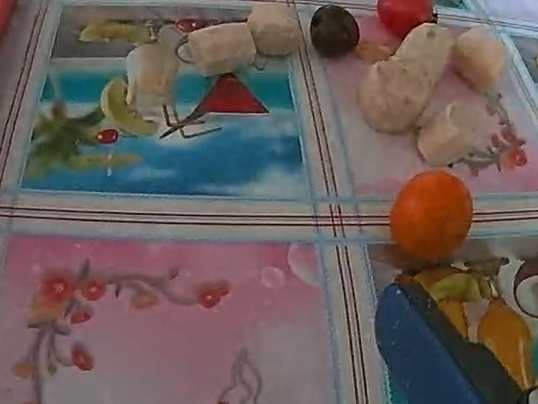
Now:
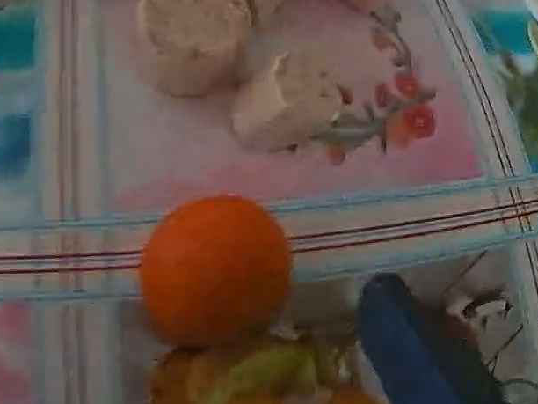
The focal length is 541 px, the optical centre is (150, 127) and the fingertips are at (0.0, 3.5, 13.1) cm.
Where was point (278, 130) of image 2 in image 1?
[448, 150]
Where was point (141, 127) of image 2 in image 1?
[366, 147]
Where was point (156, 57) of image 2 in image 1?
[383, 102]
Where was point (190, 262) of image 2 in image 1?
[430, 203]
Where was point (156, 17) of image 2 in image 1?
[383, 78]
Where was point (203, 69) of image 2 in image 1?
[408, 112]
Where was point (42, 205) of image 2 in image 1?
[313, 188]
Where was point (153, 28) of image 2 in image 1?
[383, 84]
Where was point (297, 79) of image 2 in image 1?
[459, 119]
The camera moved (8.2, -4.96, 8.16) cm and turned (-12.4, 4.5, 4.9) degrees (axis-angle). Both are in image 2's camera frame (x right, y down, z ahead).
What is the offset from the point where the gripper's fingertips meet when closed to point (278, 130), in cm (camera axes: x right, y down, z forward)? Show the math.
In image 1: (448, 150)
Lens distortion: significant, but it mostly cancels in the depth
Corrected for the turn = (448, 150) rotated by (12.4, -4.5, -4.9) degrees = (396, 10)
Parallax in y = 10 - 130 = -120 px
Pixels from centre = 10 - 127 = -117 px
Depth = (focal length * move down - pixels from centre * move ahead) / parallax = (541 * (-4.96) - (-117) * 8.16) / (-120) = (-2683.36 - (-954.72)) / (-120) = -1728.64 / (-120) = 14.4 cm
Right of the camera = (x - centre x) * depth / focal length = (278 - 150) * 14.4 / 541 = 3.4 cm
Down from the camera = (y - centre y) * depth / focal length = (130 - 127) * 14.4 / 541 = 0.1 cm
From the fingertips = (right, down, depth) - fingertips = (3.4, 0.1, 14.4) - (0.0, 3.5, 13.1) = (3.4, -3.4, 1.3) cm
Between the fingers? no
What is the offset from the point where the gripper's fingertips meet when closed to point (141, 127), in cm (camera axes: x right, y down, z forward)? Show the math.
In image 1: (366, 147)
Lens distortion: too large to triangulate
Depth by eye ≈ 15.8 cm
Right of the camera = (x - centre x) * depth / focal length = (141 - 150) * 15.8 / 541 = -0.3 cm
Down from the camera = (y - centre y) * depth / focal length = (127 - 127) * 15.8 / 541 = 0.0 cm
From the fingertips = (right, down, depth) - fingertips = (-0.3, 0.0, 15.8) - (0.0, 3.5, 13.1) = (-0.3, -3.5, 2.7) cm
Between the fingers? no
